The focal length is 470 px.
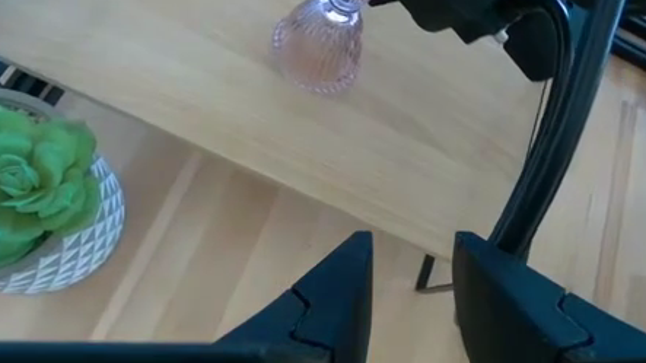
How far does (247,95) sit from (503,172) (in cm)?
20.9

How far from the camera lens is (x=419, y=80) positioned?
0.38 m

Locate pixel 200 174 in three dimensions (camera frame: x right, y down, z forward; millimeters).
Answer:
(-118, -7, 473)

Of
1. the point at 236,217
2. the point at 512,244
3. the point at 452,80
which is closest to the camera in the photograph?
the point at 512,244

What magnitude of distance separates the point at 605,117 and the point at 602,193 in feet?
0.36

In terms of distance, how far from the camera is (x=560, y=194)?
0.55 metres

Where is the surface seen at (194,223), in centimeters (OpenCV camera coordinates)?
(-11.9, 3.9, 45.9)

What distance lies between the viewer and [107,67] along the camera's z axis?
33.3 cm

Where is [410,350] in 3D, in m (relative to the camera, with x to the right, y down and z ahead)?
(0.087, 0.167, 0.463)

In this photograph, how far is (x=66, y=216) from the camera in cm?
29.9

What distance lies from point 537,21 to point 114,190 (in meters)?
0.34

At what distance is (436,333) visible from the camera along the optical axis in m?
0.47

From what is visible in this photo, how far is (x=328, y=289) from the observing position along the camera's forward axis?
0.07m

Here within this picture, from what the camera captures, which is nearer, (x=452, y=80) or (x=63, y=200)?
(x=63, y=200)

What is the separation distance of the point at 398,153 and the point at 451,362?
9.50 inches

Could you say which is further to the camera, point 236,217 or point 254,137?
point 236,217

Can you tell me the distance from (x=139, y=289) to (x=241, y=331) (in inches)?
15.99

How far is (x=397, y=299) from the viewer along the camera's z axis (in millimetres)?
475

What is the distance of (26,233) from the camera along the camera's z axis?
11.47 inches

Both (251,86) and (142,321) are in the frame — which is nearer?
(251,86)

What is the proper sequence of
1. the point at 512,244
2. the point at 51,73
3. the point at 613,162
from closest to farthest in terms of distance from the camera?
the point at 512,244
the point at 51,73
the point at 613,162

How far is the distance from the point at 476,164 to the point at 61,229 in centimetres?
29.0

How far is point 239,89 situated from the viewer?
347 millimetres
